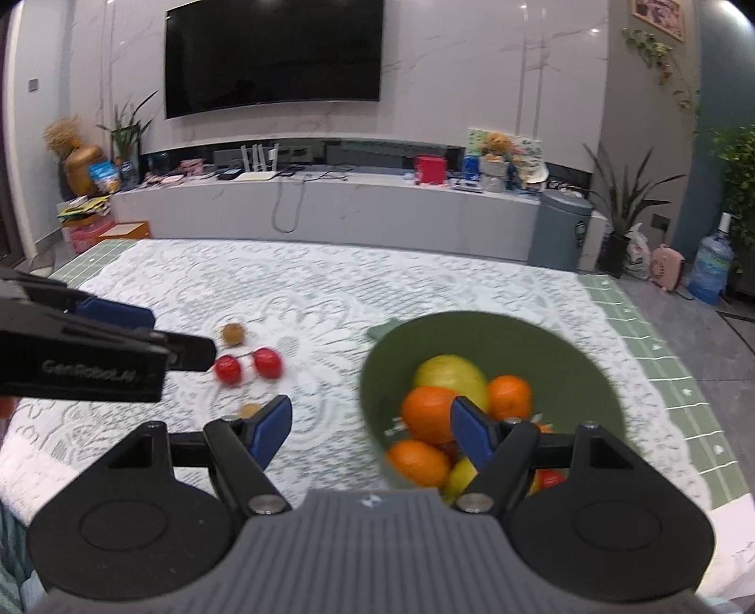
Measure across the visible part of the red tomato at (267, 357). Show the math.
Physical size ≈ 2.9 cm
Endpoints: (267, 347), (267, 378)
Apparent size = 378 - 347 = 31 px
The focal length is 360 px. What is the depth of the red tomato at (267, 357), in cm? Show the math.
Distance from the camera = focal length * physical size / apparent size = 360 * 2.9 / 31 = 33.7 cm
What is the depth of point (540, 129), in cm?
150.3
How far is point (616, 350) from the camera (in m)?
0.397
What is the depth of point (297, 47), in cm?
131.4
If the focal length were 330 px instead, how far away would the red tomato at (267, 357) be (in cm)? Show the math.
Distance from the camera = focal length * physical size / apparent size = 330 * 2.9 / 31 = 30.9 cm
